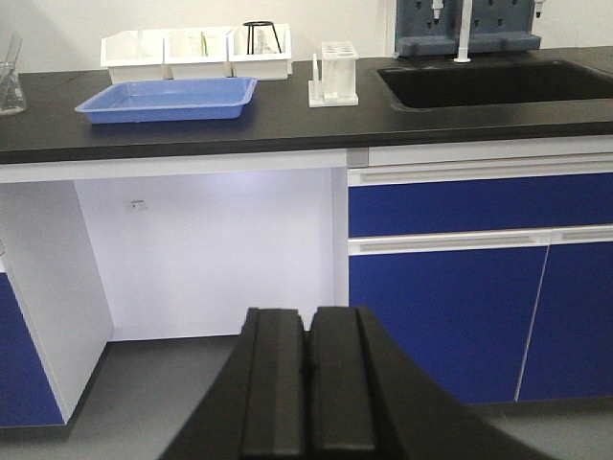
less depth (the surface at (442, 175) vs the surface at (579, 18)) = the surface at (442, 175)
the surface at (102, 311) to the surface at (382, 75) dist = 40.5 in
the surface at (382, 75) distance to camera = 50.1 in
the surface at (102, 311) distance from lens = 53.8 in
deeper object, the surface at (137, 426) vs the surface at (368, 347) = the surface at (137, 426)
estimated depth of the surface at (598, 425) = 43.9 in
